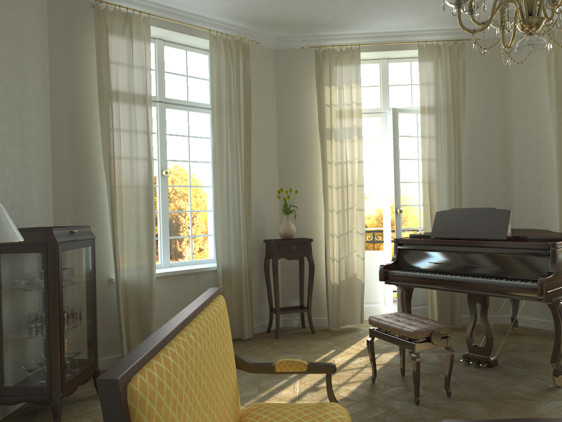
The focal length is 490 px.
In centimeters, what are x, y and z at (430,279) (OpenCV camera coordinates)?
(133, 61, 434)

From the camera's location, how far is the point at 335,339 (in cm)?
545

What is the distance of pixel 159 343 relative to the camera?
1.43 meters

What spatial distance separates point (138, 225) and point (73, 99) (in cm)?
130

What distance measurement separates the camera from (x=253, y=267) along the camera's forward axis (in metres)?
5.85

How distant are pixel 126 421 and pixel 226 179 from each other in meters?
4.39

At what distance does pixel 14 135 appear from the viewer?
382 centimetres

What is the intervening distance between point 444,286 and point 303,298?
211cm

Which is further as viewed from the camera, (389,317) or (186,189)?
(186,189)

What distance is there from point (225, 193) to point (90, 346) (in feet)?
7.26

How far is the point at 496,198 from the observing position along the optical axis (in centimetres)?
596

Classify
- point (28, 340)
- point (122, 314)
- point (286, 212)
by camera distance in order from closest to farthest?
point (28, 340), point (122, 314), point (286, 212)

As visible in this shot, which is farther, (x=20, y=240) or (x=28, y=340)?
(x=28, y=340)

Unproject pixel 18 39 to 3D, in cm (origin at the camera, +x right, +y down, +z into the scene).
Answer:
(-211, -137, 391)

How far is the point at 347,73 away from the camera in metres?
5.89

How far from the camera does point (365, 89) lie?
20.9 feet

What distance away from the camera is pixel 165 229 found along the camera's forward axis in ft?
17.7

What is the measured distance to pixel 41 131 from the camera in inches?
166

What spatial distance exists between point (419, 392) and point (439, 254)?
137 centimetres

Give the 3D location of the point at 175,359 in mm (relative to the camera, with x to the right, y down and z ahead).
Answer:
(-314, 441, 1445)

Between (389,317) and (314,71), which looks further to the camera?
(314,71)

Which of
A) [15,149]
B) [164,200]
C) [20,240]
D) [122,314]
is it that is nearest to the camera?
[20,240]

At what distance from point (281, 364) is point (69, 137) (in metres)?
3.17
